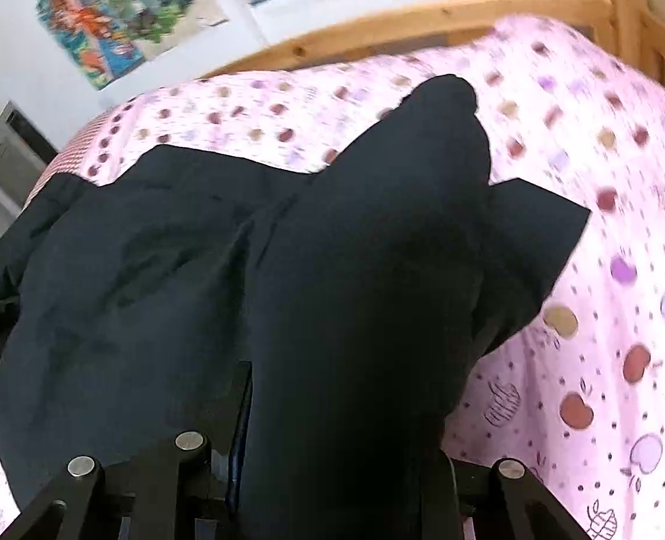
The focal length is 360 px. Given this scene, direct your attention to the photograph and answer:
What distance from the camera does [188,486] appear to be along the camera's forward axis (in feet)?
0.205

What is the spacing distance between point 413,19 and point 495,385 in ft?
1.820

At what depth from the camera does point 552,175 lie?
0.190 meters

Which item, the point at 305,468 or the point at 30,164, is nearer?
the point at 305,468

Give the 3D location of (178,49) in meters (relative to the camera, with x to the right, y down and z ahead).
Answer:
(-0.331, -0.502, 0.644)

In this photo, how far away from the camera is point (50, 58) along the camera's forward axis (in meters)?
0.667

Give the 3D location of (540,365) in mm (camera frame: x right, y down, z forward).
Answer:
(92, 40, 134)

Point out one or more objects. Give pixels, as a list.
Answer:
- pink apple-print sheet (640, 354)

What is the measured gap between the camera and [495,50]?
29.7 cm

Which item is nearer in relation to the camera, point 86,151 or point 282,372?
point 282,372

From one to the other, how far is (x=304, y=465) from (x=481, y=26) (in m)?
0.610

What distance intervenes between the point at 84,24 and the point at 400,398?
102.4cm

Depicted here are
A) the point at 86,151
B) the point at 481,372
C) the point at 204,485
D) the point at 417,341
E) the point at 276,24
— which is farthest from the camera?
the point at 276,24

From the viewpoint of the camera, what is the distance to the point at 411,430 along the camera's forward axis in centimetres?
7.8

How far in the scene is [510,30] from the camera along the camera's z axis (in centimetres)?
29.8

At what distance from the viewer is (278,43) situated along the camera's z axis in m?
0.565

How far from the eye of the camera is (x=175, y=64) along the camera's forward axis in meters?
0.678

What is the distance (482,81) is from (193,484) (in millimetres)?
351
